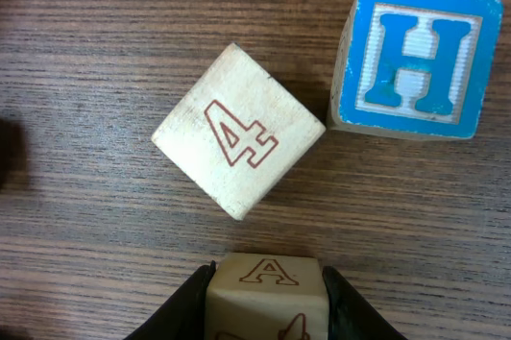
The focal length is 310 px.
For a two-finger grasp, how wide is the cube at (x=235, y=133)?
0.029 meters.
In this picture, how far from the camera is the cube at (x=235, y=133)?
0.072 meters.
